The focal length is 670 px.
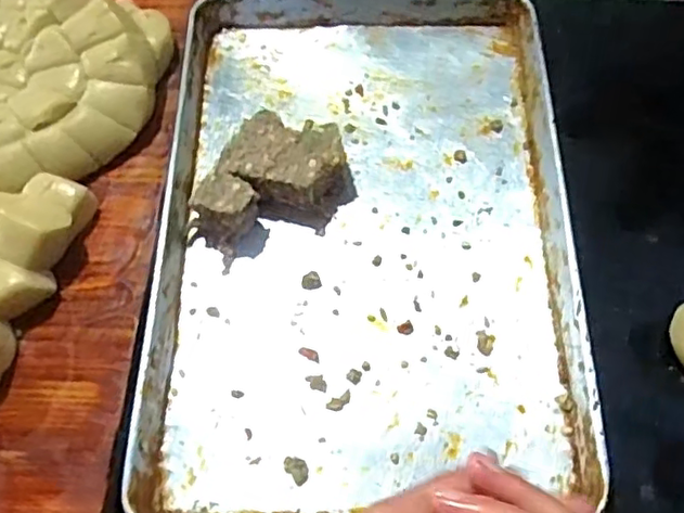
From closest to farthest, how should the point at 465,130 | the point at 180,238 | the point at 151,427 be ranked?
the point at 151,427 → the point at 180,238 → the point at 465,130

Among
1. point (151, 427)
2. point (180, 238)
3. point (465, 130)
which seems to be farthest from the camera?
point (465, 130)

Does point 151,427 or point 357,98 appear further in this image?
point 357,98

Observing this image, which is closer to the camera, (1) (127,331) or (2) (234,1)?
(1) (127,331)

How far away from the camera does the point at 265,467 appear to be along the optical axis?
1.950 feet

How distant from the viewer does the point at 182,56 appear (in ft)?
2.535

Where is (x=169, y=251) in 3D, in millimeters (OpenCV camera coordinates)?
(-170, -5, 663)

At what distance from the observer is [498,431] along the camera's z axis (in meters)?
0.602

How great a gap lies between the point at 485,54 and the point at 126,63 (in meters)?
0.408

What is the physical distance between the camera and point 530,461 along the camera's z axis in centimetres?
58.7

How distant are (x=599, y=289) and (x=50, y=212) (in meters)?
0.533

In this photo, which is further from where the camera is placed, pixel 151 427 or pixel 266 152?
pixel 266 152

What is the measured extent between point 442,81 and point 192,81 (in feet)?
0.946

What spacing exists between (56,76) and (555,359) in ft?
1.908

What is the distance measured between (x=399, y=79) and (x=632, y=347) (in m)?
0.399

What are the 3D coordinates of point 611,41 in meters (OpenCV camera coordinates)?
(0.324, -0.258, 0.794)

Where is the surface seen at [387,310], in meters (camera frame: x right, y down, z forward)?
(0.046, 0.054, 0.661)

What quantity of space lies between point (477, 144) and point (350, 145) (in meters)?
0.143

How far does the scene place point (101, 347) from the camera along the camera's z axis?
625 mm

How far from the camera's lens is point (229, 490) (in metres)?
0.590

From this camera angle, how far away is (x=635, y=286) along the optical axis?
2.128 ft

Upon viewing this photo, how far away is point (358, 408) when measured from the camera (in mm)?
615

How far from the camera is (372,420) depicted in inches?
24.02
